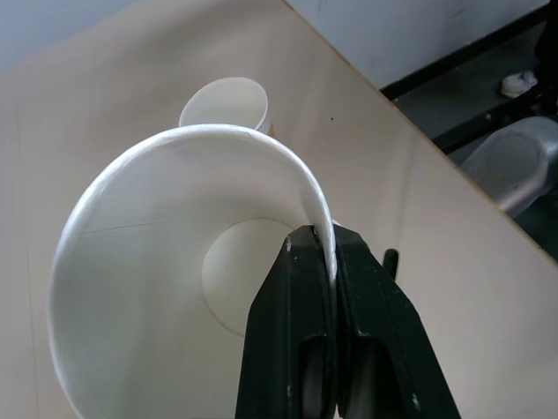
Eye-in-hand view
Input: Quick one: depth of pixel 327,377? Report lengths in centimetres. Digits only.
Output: 6.1
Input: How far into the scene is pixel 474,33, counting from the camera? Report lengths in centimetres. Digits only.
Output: 98.3
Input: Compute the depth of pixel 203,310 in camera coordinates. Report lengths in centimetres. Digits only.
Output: 14.1
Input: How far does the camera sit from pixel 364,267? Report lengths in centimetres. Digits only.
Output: 7.0
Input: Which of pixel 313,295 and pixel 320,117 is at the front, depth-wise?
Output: pixel 313,295
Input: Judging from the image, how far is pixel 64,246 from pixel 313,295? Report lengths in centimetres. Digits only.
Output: 5.9
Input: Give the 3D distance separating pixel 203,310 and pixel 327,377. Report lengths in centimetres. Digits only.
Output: 8.9
